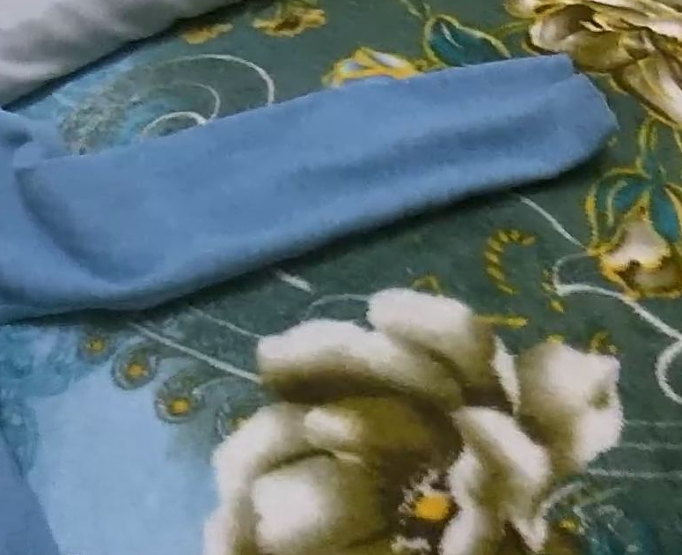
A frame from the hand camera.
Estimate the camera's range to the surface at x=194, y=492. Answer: 23.3 centimeters
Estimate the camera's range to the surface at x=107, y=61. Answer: 39.1 centimeters
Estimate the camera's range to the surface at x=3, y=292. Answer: 28.2 centimeters
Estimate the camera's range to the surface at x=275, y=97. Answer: 34.6 centimeters
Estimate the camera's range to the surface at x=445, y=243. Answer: 27.8 centimeters
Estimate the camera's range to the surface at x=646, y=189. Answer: 28.3 centimeters
